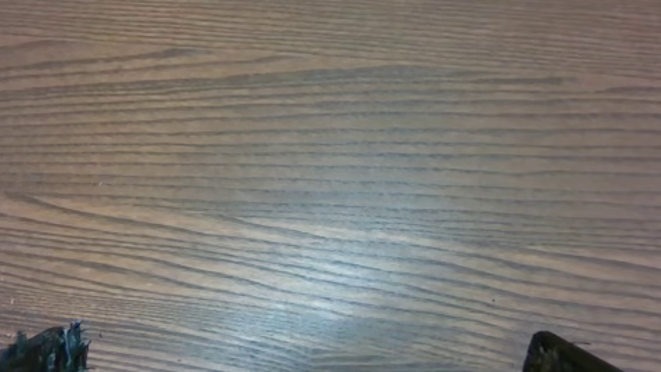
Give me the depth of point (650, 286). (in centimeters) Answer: 26.9 centimeters
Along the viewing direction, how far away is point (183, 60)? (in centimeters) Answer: 31.8 centimeters
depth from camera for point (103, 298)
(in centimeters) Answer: 26.6 centimeters
